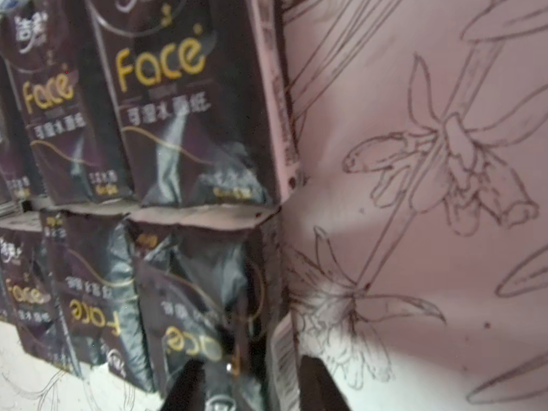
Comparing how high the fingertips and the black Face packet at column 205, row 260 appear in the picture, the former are lower.
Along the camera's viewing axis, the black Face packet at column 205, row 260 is 9.5 cm out.
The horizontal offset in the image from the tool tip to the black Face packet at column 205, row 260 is 1.3 cm to the left.
